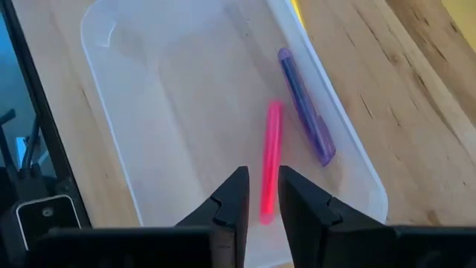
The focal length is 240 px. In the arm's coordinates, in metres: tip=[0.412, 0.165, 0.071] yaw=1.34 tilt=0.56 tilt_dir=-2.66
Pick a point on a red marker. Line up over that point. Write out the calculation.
Red marker: pixel (271, 156)
Going straight down, the gripper lands at: (294, 165)
Error right in the image ≈ -0.015 m
Error up in the image ≈ 0.006 m
Image right, in the arm's axes = (cos(yaw), sin(yaw)) = (cos(1.34), sin(1.34)) = (0.229, 0.973)
Image up, in the arm's axes = (-sin(yaw), cos(yaw)) = (-0.973, 0.229)
Move = error right × image right + error up × image up = -0.015 × (0.229, 0.973) + 0.006 × (-0.973, 0.229) = (-0.009, -0.013) m
Goal = tip + move = (0.412, 0.165) + (-0.009, -0.013) = (0.403, 0.152) m
Length of the move = √((-0.009)² + (-0.013)²) = 0.016 m
Lined up already (within 0.02 m)? 0.016 < 0.02, so yes
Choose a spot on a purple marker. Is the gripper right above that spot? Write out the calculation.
Purple marker: pixel (314, 126)
Going straight down, the gripper lands at: (294, 165)
Error right in the image ≈ 0.016 m
Error up in the image ≈ 0.028 m
Image right, in the arm's axes = (cos(yaw), sin(yaw)) = (cos(1.34), sin(1.34)) = (0.229, 0.973)
Image up, in the arm's axes = (-sin(yaw), cos(yaw)) = (-0.973, 0.229)
Move = error right × image right + error up × image up = 0.016 × (0.229, 0.973) + 0.028 × (-0.973, 0.229) = (-0.024, 0.022) m
Goal = tip + move = (0.412, 0.165) + (-0.024, 0.022) = (0.388, 0.187) m
Length of the move = √((-0.024)² + 0.022²) = 0.033 m
Lined up (within 0.02 m)? 0.033 ≥ 0.02, so no
